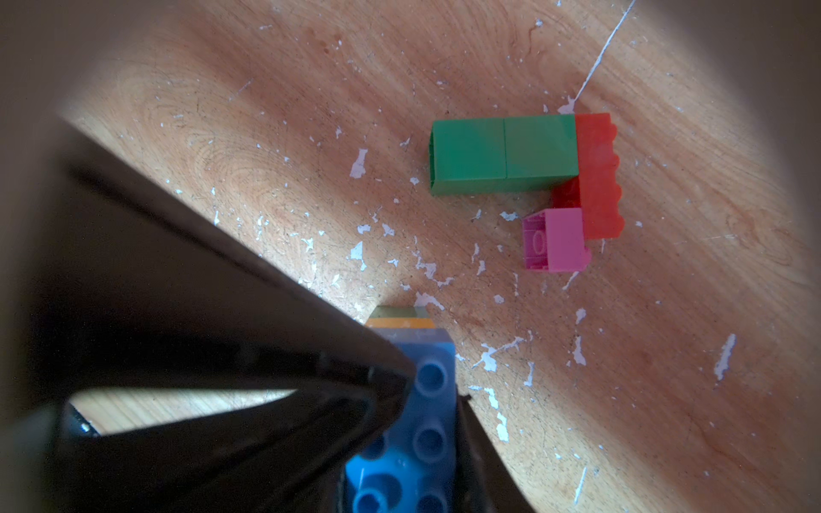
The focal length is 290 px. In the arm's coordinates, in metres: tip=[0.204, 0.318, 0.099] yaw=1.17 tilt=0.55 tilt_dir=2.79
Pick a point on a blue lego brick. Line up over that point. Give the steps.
Blue lego brick: pixel (400, 474)
Spot straight below the gripper: (404, 416)
Offset right in the image ≈ -0.001 m
Offset up in the image ≈ -0.006 m
Image right, in the arm's axes = (cos(yaw), sin(yaw)) = (cos(1.17), sin(1.17)) = (0.390, 0.921)
Image up, in the arm's axes = (-sin(yaw), cos(yaw)) = (-0.921, 0.390)
Move = offset right × image right + offset up × image up = -0.001 × (0.390, 0.921) + (-0.006) × (-0.921, 0.390) = (0.005, -0.003) m
New position = tip + move = (0.204, 0.318) + (0.005, -0.003) = (0.209, 0.315) m
Distance to move = √(0.005² + (-0.003)²) = 0.006 m
Already lined up (within 0.02 m)? 0.006 < 0.02, so yes
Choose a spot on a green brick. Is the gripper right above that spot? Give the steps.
Green brick: pixel (491, 155)
Spot straight below the gripper: (404, 416)
Offset right in the image ≈ 0.043 m
Offset up in the image ≈ 0.103 m
Image right, in the arm's axes = (cos(yaw), sin(yaw)) = (cos(1.17), sin(1.17)) = (0.390, 0.921)
Image up, in the arm's axes = (-sin(yaw), cos(yaw)) = (-0.921, 0.390)
Move = offset right × image right + offset up × image up = 0.043 × (0.390, 0.921) + 0.103 × (-0.921, 0.390) = (-0.078, 0.080) m
New position = tip + move = (0.204, 0.318) + (-0.078, 0.080) = (0.126, 0.398) m
Distance to move = √((-0.078)² + 0.080²) = 0.112 m
Lined up (within 0.02 m)? 0.112 ≥ 0.02, so no
